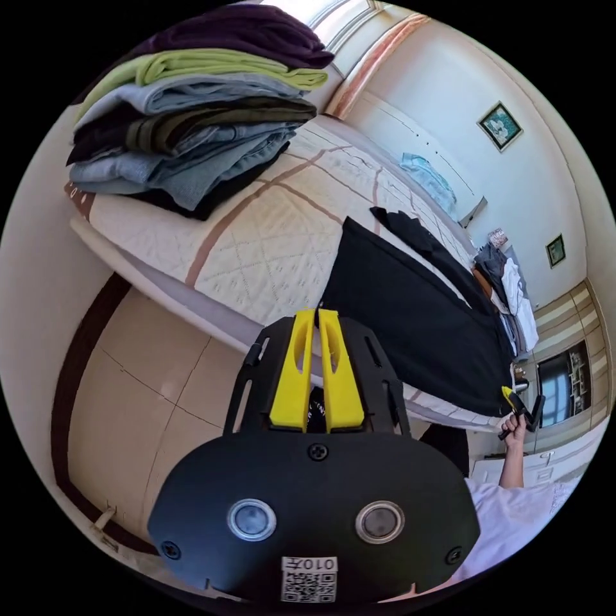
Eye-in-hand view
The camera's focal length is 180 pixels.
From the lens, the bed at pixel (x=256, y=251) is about 178 mm away.
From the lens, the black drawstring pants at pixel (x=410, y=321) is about 240 mm away.
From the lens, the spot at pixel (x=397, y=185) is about 604 mm away.
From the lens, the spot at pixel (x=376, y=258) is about 241 mm away.
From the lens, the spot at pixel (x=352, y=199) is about 308 mm away.
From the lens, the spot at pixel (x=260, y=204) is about 192 mm away.
